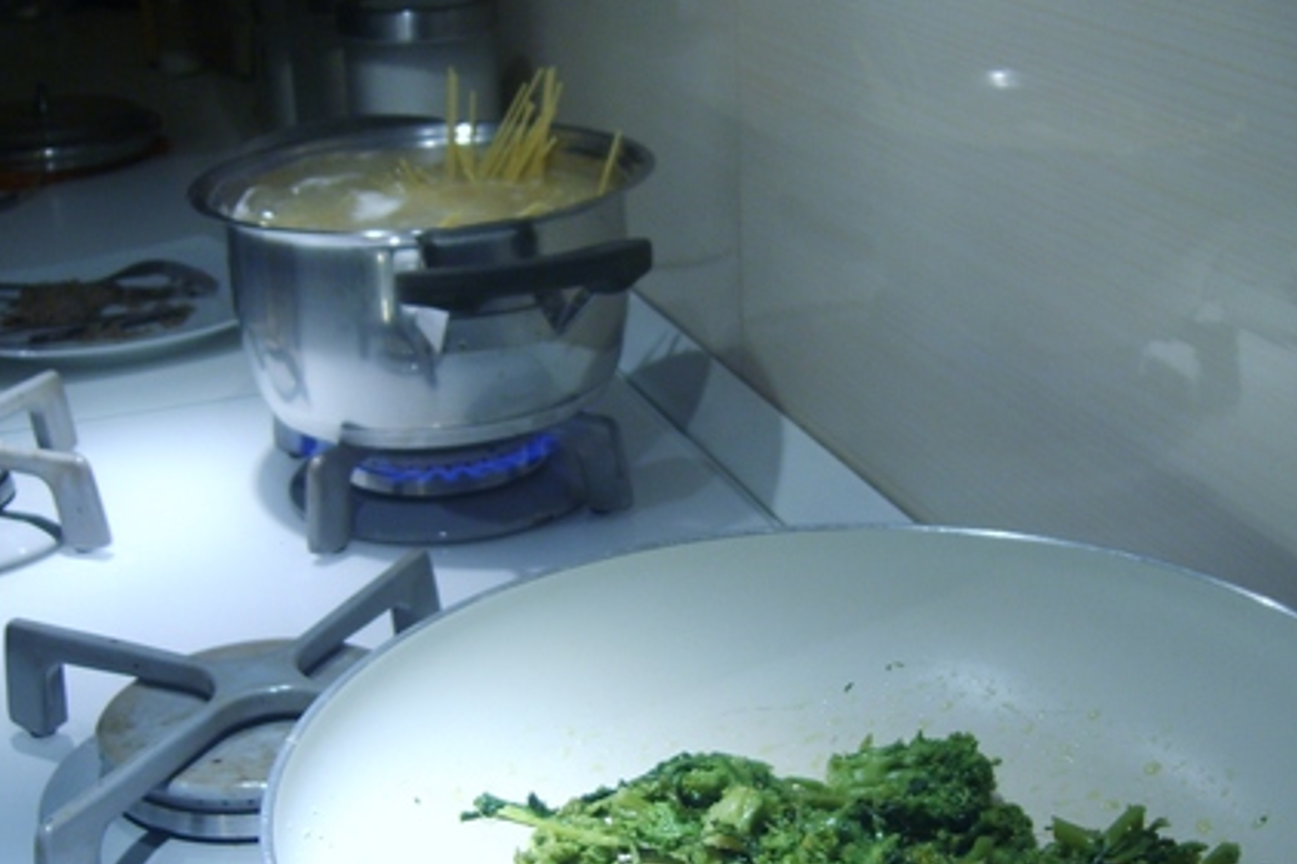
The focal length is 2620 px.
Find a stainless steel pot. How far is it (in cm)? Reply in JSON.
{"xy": [431, 302], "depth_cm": 123.8}
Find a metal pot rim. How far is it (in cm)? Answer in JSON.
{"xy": [394, 136], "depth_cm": 145.1}
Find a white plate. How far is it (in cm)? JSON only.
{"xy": [96, 348], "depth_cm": 154.3}
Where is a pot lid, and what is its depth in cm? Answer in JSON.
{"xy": [50, 136], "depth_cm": 193.9}
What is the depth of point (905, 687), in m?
1.08
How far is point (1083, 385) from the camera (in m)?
1.13
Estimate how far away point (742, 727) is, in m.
1.08
